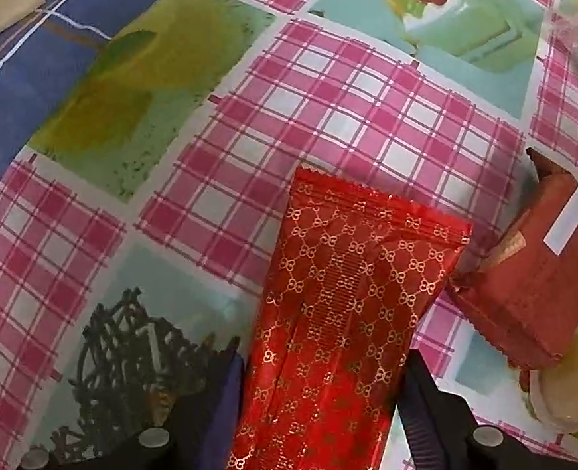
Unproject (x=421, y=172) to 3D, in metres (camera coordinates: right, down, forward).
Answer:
(0.052, -0.025, 0.153)

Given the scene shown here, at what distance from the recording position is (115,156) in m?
0.151

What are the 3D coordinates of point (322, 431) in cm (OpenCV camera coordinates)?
(0.9, 5.5, 10.5)

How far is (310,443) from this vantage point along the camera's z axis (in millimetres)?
104

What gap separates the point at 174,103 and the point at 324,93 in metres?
0.062

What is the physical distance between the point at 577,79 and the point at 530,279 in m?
0.147

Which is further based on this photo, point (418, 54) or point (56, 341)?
point (418, 54)

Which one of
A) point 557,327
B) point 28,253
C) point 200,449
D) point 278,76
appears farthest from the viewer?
point 278,76

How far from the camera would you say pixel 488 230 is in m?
0.147

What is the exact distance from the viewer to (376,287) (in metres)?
0.118

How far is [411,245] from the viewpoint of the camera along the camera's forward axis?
12.1 cm

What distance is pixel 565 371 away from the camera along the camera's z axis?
0.376 feet

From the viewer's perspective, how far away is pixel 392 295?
11.7cm

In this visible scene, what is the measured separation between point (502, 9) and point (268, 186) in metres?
0.180

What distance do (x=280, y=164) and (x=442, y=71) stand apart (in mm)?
91

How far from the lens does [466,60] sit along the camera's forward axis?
6.83 inches

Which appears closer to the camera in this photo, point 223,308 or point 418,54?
point 223,308

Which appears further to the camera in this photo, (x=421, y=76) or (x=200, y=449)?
(x=421, y=76)

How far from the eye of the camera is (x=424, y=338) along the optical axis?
0.134 meters

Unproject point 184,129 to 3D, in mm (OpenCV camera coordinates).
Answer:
(-42, -42, 155)

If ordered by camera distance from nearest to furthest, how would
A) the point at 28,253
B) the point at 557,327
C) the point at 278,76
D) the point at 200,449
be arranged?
the point at 200,449 < the point at 557,327 < the point at 28,253 < the point at 278,76

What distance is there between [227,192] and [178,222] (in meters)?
0.021

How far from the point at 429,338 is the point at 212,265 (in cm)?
8.0
